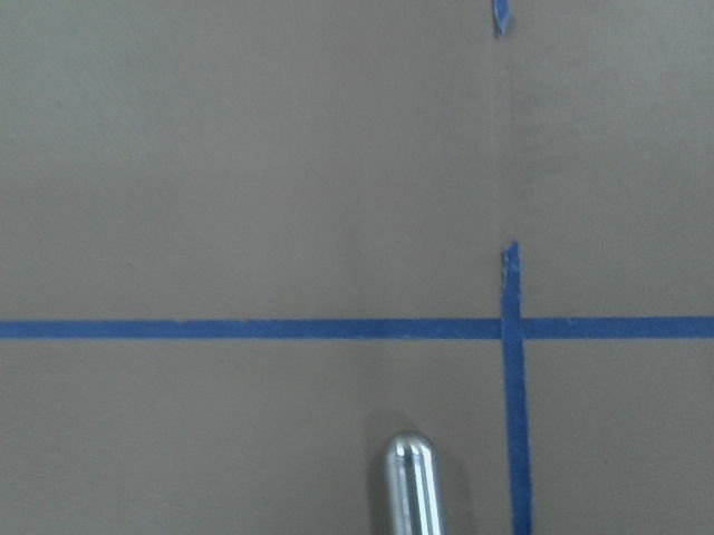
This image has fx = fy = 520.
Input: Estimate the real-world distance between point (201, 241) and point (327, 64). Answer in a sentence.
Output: The real-world distance between point (201, 241) and point (327, 64) is approximately 117 mm.
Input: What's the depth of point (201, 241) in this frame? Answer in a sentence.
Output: The camera's distance to point (201, 241) comes out to 281 mm.
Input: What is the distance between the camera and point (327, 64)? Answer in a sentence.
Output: The depth of point (327, 64) is 277 mm.
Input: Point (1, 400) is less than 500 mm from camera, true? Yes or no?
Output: Yes.
